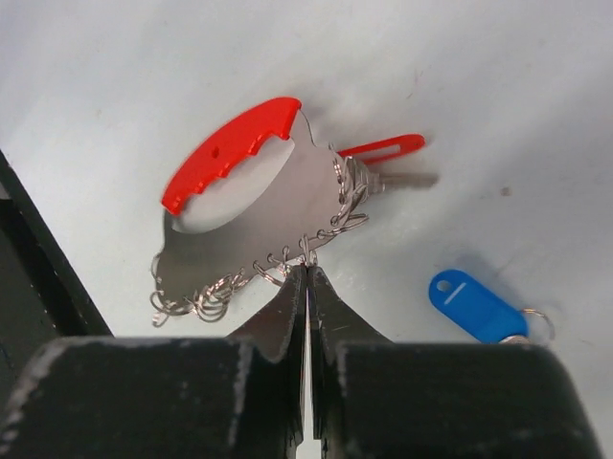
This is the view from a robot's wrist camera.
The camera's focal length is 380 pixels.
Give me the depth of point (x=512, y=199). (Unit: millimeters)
170 millimeters.
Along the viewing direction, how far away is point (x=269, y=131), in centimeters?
19.0 centimeters.
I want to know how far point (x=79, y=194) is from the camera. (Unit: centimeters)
27.0 centimeters.
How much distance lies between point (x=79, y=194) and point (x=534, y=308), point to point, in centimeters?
29.5 centimeters.
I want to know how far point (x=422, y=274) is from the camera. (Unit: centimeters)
18.5 centimeters.
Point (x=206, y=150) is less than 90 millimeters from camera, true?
No.
